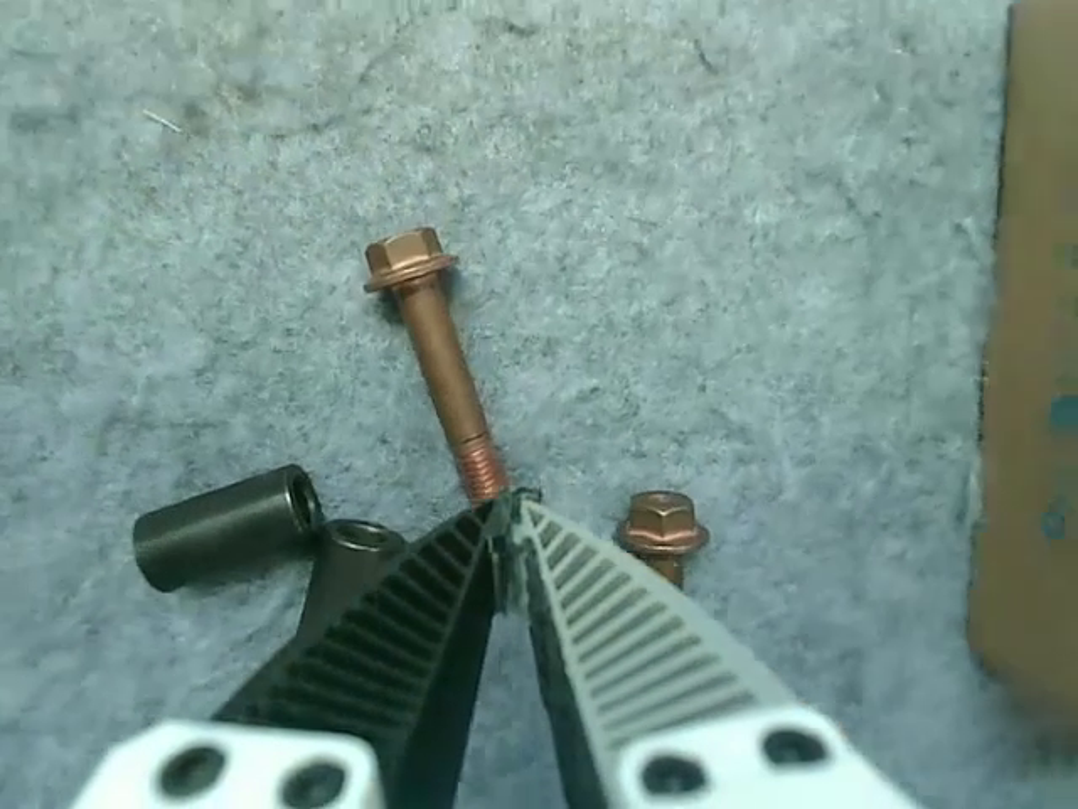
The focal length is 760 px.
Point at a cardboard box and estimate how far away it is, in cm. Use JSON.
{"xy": [1023, 589], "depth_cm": 16.7}
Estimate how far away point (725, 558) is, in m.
0.180
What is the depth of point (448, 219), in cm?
17.0
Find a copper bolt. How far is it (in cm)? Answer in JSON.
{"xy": [406, 262], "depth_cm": 15.4}
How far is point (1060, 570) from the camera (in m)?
0.156
